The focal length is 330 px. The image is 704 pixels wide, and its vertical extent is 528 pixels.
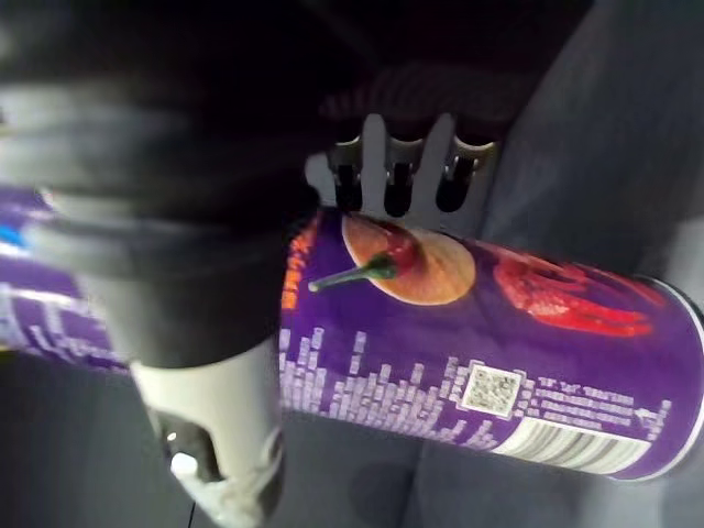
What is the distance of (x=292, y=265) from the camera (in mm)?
82

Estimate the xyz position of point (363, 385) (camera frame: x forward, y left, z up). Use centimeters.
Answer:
(8.3, -0.5, -2.7)

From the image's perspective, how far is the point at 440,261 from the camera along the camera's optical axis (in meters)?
0.09

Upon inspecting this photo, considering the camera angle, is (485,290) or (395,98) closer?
(395,98)

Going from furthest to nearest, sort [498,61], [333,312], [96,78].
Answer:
[333,312] > [498,61] > [96,78]

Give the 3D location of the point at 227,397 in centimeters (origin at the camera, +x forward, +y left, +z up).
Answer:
(6.3, 2.2, -2.3)

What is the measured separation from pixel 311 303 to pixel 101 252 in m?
0.04

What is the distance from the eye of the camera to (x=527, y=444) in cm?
9.0

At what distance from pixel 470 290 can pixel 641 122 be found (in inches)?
4.28

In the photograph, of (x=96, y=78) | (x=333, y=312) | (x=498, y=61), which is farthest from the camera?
(x=333, y=312)

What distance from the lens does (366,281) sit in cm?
8.2

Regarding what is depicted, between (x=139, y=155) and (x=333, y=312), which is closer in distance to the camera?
(x=139, y=155)

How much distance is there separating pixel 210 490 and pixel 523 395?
0.250 feet

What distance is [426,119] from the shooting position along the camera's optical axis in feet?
0.32

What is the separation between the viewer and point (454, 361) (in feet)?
0.27

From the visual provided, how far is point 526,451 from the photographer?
0.09 metres

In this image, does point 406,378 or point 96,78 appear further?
point 406,378

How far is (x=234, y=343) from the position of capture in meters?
0.06

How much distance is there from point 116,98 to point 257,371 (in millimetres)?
48

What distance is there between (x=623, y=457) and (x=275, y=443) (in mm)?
89

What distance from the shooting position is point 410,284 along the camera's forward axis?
84 mm

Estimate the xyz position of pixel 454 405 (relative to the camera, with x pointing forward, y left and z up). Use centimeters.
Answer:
(8.4, -2.8, -3.2)

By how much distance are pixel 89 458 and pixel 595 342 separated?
415 mm
